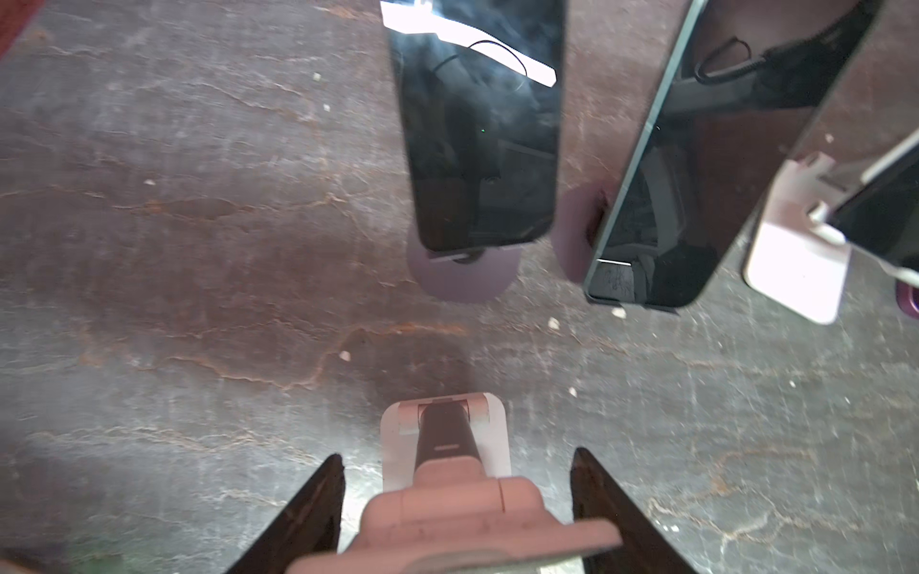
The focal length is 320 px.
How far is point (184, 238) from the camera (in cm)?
22.7
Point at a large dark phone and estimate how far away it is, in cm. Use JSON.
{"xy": [476, 52], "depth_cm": 12.8}
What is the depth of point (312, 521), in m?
0.073
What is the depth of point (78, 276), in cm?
21.8
